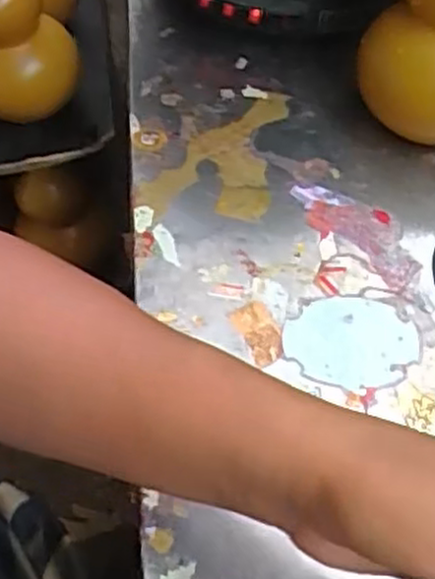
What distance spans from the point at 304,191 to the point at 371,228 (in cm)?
4.8

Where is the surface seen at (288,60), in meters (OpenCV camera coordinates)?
(0.052, -0.166, 0.537)

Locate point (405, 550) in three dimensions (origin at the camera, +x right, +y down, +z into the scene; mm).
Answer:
(54, 74, 219)

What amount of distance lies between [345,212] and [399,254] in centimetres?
4.2

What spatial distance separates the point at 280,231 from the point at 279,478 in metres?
0.22

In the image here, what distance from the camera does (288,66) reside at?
0.54 meters

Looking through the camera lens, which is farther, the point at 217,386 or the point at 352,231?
the point at 352,231

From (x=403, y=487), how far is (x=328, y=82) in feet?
1.24

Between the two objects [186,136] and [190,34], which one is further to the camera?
[190,34]

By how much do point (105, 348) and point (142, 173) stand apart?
0.20 metres

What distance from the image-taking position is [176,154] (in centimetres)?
48.2

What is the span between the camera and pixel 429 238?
1.425 feet

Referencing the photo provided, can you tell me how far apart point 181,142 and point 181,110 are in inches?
1.12

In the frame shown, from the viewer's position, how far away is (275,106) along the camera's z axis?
0.51 meters

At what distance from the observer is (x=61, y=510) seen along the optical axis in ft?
1.61

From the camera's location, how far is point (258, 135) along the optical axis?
1.607ft

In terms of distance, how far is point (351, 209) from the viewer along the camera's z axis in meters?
0.45

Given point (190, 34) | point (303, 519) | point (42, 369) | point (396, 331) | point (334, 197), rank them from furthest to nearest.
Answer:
point (190, 34)
point (334, 197)
point (396, 331)
point (42, 369)
point (303, 519)

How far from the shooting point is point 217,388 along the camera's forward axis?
0.27m

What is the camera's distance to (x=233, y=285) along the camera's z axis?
1.385 feet

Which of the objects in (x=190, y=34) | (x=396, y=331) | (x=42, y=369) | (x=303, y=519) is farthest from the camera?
(x=190, y=34)

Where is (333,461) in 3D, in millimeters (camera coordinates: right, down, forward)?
(36, 53, 235)

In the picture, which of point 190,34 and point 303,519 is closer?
point 303,519
